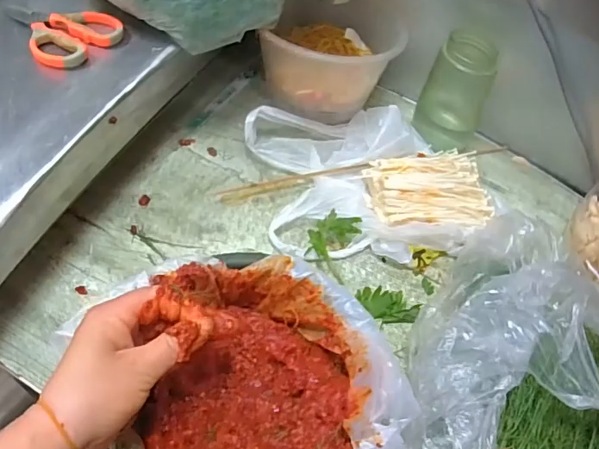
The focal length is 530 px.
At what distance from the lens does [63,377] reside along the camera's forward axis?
0.902ft

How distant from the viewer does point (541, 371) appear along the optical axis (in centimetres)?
39.9

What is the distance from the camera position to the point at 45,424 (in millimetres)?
255

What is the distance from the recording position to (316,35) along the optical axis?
61.7 cm

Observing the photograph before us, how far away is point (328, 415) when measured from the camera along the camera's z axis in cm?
35.6

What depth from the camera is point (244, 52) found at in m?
0.689

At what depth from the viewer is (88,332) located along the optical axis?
29.0cm

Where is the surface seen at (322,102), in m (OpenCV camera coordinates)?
(0.029, -0.134, 0.576)

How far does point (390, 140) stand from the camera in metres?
0.579

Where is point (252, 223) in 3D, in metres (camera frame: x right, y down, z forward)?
(-0.047, -0.001, 0.533)

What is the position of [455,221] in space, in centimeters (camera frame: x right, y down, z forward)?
(16.1, -0.8, 53.3)

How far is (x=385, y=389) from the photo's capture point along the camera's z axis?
353 mm
